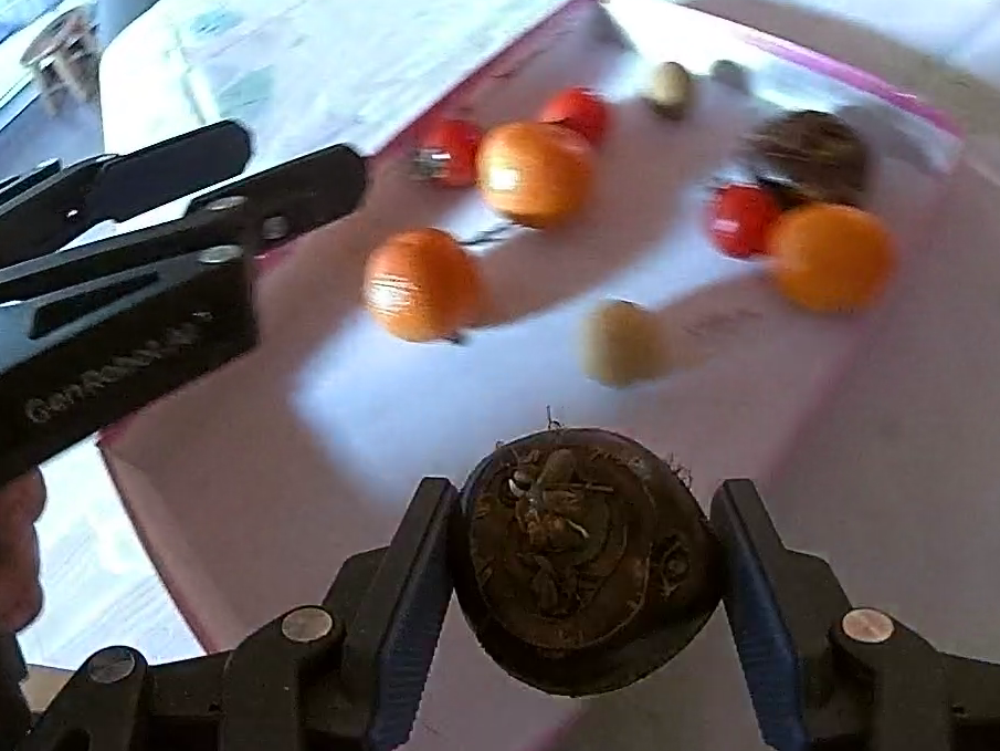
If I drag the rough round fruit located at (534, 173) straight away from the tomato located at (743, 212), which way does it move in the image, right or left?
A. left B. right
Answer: A
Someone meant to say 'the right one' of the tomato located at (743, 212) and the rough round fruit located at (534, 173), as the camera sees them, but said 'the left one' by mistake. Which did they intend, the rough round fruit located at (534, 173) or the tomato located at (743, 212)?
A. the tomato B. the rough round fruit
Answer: A
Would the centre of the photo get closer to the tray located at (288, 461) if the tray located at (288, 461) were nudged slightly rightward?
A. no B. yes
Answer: B
